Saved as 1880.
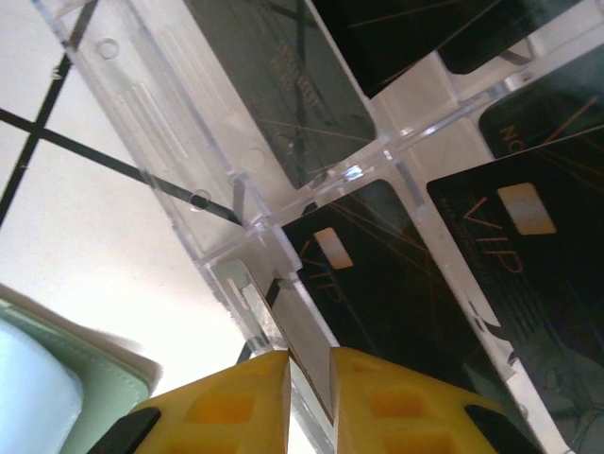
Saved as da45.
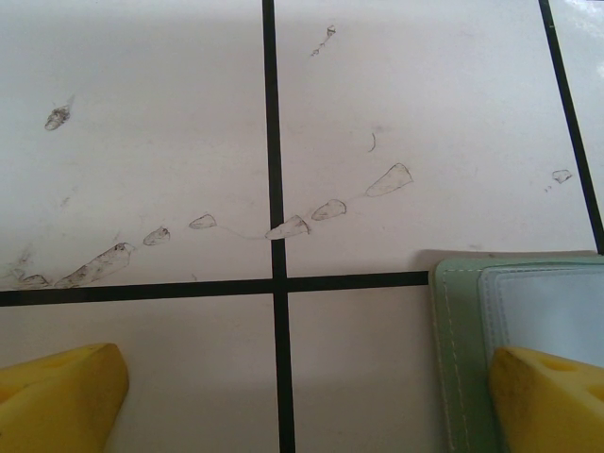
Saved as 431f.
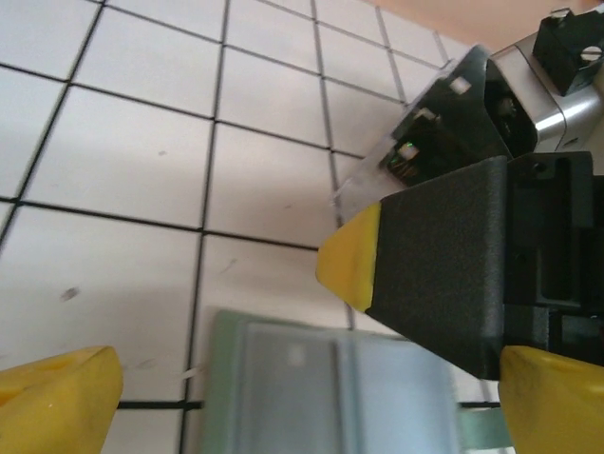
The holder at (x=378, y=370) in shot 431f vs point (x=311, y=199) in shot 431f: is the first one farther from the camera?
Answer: No
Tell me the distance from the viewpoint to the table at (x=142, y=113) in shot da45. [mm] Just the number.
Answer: 110
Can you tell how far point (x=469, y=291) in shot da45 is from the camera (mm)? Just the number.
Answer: 106
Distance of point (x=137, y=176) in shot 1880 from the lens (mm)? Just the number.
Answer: 134
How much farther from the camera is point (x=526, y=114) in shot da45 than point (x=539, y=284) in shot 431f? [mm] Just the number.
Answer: 27
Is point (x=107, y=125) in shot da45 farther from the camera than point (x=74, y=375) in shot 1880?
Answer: No
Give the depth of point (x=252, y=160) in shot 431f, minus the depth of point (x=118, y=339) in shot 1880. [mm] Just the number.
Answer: 146
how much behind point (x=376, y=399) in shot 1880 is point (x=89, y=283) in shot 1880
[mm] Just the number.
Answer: 65
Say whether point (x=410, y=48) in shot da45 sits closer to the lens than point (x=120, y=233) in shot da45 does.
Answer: No
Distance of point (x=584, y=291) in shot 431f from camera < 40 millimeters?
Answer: No
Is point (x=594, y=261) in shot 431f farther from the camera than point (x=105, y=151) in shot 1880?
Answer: No
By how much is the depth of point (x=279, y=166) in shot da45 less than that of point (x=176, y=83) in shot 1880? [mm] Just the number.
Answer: 22
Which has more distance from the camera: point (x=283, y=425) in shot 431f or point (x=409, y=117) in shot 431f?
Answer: point (x=409, y=117) in shot 431f
